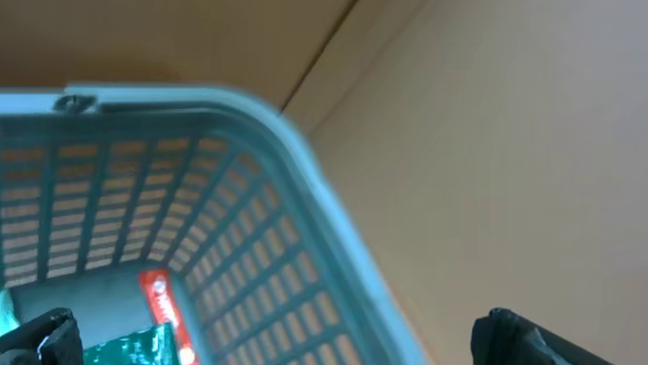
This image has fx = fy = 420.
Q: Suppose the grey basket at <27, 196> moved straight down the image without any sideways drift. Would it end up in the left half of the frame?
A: Yes.
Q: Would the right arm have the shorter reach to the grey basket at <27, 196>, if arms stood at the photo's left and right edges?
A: No.
